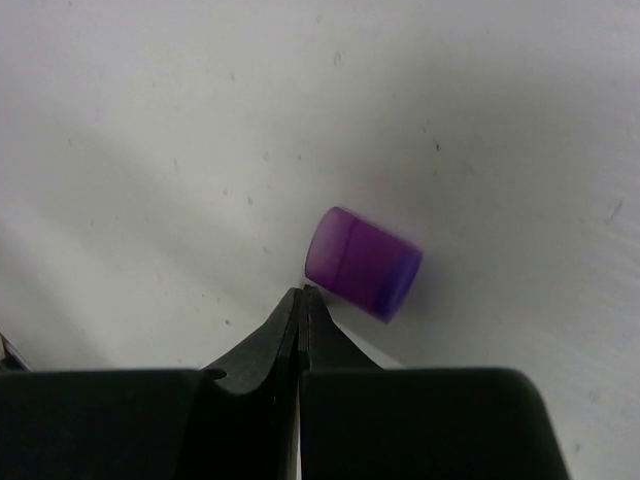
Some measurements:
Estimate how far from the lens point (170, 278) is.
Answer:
203mm
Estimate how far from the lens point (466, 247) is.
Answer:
115mm
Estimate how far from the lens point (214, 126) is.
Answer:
156mm
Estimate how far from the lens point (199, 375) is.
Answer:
35mm
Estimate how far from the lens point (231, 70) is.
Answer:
144mm
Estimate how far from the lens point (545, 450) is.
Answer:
30mm
